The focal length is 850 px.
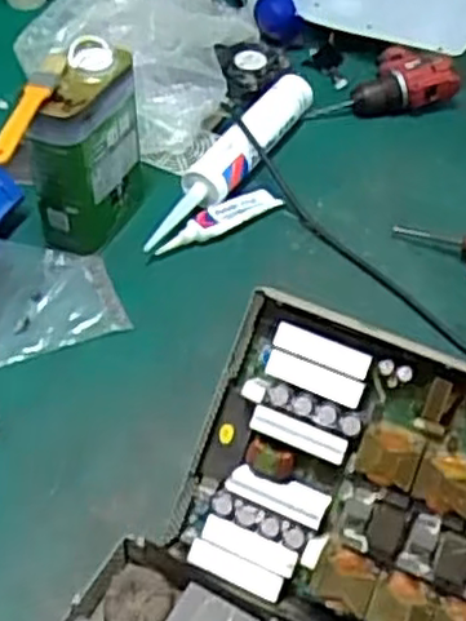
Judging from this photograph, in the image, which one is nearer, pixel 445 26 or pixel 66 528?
pixel 66 528

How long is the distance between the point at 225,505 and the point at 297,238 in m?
0.345

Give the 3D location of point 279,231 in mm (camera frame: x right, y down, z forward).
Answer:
(50, -84, 900)

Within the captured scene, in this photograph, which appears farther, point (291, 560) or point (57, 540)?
point (57, 540)

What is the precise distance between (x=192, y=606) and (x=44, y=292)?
35.3 centimetres

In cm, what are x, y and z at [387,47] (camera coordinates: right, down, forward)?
(20.0, -34.1, 106.3)

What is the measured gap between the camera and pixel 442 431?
1.991ft

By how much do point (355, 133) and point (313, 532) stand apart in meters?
0.558

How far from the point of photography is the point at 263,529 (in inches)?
24.21

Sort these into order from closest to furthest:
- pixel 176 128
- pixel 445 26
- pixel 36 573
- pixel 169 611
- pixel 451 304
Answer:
pixel 169 611 → pixel 36 573 → pixel 451 304 → pixel 176 128 → pixel 445 26

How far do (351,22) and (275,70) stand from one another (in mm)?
139

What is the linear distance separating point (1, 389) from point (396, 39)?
2.211ft

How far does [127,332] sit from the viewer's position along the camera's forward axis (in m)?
0.801

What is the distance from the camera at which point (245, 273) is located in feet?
2.806

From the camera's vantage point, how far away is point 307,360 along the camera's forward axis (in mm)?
604

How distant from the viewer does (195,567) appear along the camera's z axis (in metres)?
0.623

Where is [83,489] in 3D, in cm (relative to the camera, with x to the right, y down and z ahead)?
(-11.7, 14.1, 69.7)

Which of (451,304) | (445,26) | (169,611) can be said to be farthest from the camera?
(445,26)

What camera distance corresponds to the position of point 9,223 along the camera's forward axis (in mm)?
881

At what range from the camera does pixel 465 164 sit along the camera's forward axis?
99.7cm

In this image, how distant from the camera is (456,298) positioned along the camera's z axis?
2.792ft

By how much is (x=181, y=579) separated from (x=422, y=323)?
353 mm

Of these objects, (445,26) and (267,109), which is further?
(445,26)
